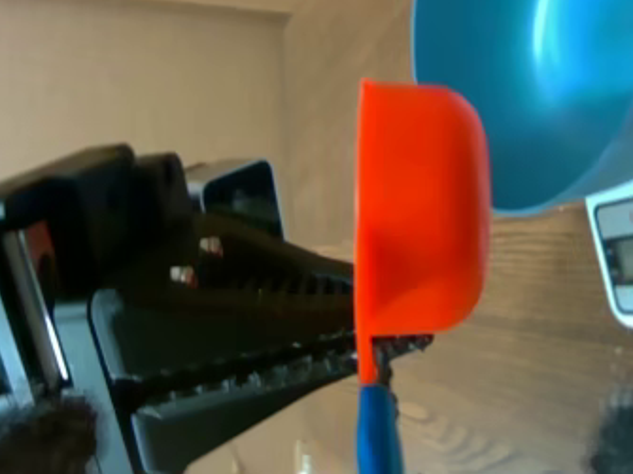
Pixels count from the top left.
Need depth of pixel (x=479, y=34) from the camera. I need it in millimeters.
Roughly 304 mm

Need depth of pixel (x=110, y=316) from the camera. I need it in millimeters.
Roughly 139 mm

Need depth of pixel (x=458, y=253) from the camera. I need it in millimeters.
Roughly 122 mm

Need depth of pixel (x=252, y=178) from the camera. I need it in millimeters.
Roughly 243 mm

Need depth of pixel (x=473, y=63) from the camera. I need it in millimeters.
Roughly 305 mm

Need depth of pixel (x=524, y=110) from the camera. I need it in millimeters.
Roughly 298 mm

